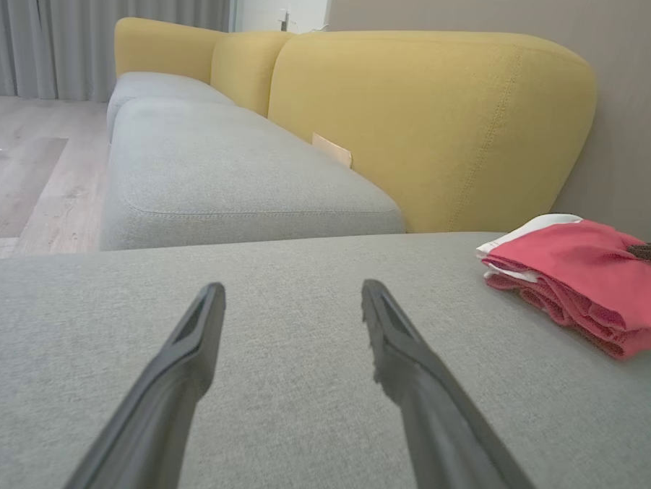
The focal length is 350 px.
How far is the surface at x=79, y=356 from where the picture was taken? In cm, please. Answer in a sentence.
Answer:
The distance from the camera to the surface at x=79, y=356 is 19.4 cm.
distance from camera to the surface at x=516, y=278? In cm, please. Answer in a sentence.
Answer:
The range from the camera to the surface at x=516, y=278 is 35.7 cm.
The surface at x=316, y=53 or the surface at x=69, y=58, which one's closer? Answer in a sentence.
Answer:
Of the two, the surface at x=69, y=58 and the surface at x=316, y=53, the one nearest the camera is the surface at x=316, y=53.
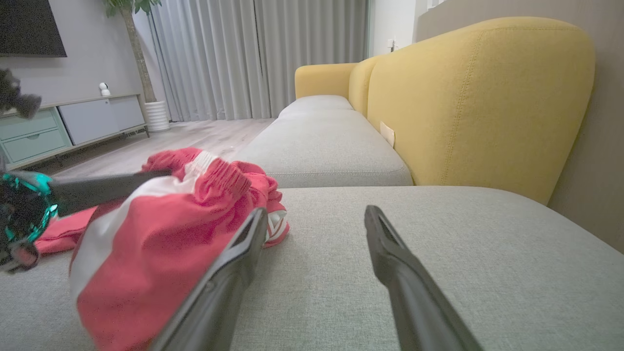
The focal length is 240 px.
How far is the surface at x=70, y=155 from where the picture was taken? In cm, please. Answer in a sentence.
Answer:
The distance from the camera to the surface at x=70, y=155 is 222.6 cm.
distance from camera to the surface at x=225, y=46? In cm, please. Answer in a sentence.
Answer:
The range from the camera to the surface at x=225, y=46 is 337.3 cm.
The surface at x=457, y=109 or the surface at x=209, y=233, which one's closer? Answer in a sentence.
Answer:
Of the two, the surface at x=209, y=233 and the surface at x=457, y=109, the one nearest the camera is the surface at x=209, y=233.
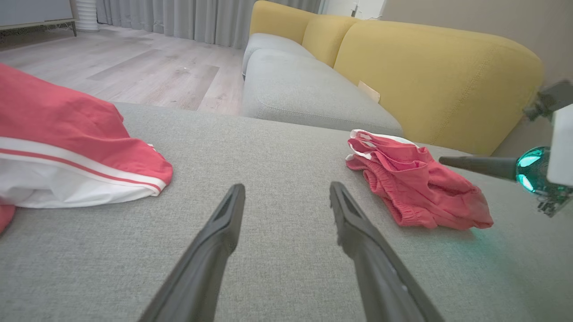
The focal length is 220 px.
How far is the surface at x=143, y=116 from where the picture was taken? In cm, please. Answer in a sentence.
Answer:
The distance from the camera to the surface at x=143, y=116 is 36.4 cm.
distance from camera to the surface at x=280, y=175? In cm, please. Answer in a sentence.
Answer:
The range from the camera to the surface at x=280, y=175 is 29.6 cm.
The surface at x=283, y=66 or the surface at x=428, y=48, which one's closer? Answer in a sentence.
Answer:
Of the two, the surface at x=428, y=48 and the surface at x=283, y=66, the one nearest the camera is the surface at x=428, y=48.
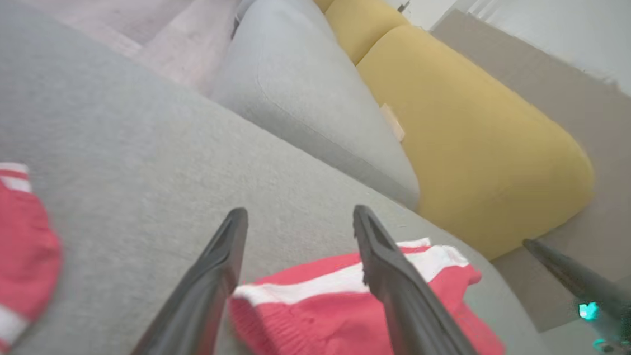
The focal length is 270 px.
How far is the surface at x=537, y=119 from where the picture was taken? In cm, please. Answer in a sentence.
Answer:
The distance from the camera to the surface at x=537, y=119 is 71.6 cm.
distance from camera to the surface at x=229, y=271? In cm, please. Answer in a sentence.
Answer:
The range from the camera to the surface at x=229, y=271 is 7.9 cm.
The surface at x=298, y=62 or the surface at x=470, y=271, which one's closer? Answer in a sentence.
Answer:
Of the two, the surface at x=470, y=271 and the surface at x=298, y=62, the one nearest the camera is the surface at x=470, y=271.
